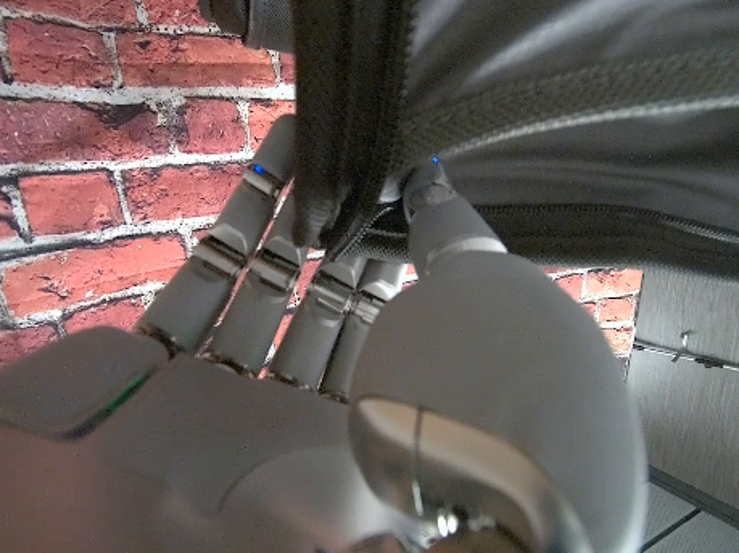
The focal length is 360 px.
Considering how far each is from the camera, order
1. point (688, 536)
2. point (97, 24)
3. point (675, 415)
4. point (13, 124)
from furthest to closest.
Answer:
point (675, 415), point (688, 536), point (97, 24), point (13, 124)

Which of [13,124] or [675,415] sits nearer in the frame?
[13,124]

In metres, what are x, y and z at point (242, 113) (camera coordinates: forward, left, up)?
(0.453, 0.165, 0.193)

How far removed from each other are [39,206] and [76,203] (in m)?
0.032

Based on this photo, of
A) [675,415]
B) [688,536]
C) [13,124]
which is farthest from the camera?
[675,415]

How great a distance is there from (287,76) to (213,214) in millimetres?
201

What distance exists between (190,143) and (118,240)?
137 mm

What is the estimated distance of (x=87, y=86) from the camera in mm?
361

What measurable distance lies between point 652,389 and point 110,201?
2.345 metres

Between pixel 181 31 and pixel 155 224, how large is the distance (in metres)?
0.211

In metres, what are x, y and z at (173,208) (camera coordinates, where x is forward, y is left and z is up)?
(0.423, 0.244, 0.078)

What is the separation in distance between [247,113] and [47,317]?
1.053ft

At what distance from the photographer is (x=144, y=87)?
39.1 centimetres

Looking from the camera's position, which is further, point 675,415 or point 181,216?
point 675,415

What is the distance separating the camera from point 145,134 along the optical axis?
39.3 centimetres

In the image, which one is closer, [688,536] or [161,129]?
[161,129]

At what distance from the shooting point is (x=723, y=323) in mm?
1675

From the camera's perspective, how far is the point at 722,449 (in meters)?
1.701

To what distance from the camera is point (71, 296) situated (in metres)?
0.366

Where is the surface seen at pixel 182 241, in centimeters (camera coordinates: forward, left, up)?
(43.7, 24.0, 4.1)

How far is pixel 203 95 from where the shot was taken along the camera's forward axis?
423 mm

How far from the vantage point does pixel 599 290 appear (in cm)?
88.8

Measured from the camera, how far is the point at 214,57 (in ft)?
1.418
